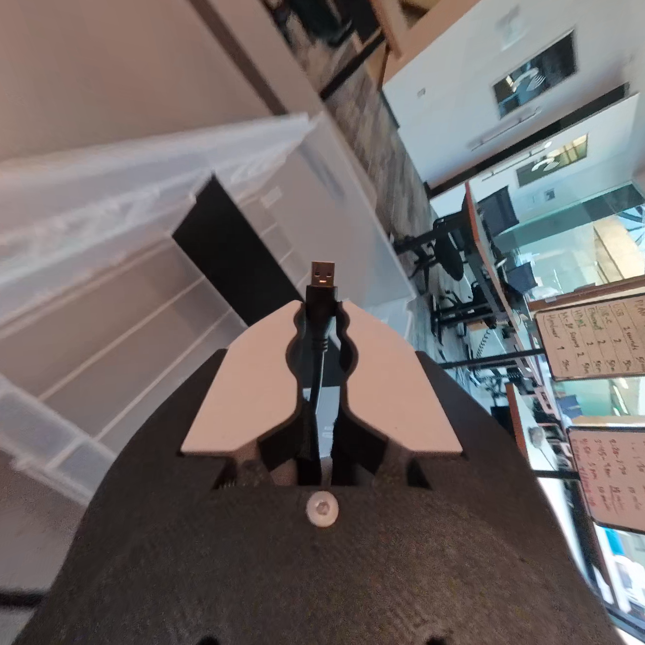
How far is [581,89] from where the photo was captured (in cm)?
329.3

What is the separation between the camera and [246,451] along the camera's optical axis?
0.06 meters

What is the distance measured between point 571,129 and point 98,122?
5208 mm

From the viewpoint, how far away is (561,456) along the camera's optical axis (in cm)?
459.2

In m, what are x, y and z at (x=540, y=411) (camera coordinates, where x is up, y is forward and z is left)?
(-1.349, 4.093, -3.300)

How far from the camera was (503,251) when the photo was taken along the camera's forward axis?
473.3 centimetres

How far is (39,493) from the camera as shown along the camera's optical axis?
0.13 meters

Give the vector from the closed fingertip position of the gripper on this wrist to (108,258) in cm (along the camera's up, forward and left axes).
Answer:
(3.2, 2.4, 13.4)

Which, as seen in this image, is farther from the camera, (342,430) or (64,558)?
(64,558)

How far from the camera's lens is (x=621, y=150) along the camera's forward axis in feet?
12.06

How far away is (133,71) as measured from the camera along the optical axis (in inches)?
8.89

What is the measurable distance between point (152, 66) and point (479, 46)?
15.348 ft

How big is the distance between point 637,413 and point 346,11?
6.66 meters

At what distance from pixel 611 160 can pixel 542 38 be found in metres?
2.00

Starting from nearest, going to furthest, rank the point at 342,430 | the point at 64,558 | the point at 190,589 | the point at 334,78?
the point at 190,589, the point at 342,430, the point at 64,558, the point at 334,78

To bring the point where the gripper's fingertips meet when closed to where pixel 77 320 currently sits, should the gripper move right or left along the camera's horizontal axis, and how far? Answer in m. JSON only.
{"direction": "left", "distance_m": 0.144}

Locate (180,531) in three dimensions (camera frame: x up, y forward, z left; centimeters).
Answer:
(-3.6, 4.7, 2.4)

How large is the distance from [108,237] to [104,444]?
11.7 cm

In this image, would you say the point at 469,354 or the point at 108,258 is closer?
the point at 108,258

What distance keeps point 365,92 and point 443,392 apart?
14.027 ft

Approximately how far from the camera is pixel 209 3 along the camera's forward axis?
1.055 feet

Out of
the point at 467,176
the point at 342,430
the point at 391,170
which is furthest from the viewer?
the point at 467,176

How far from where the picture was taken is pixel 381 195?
2796mm

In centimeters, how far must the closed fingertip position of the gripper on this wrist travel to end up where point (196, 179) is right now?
10.9

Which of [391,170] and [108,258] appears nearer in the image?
[108,258]

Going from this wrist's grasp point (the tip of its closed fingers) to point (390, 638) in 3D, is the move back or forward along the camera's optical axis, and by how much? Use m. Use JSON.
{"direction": "back", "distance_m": 0.108}

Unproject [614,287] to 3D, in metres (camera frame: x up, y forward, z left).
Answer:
(0.423, 3.293, -3.554)
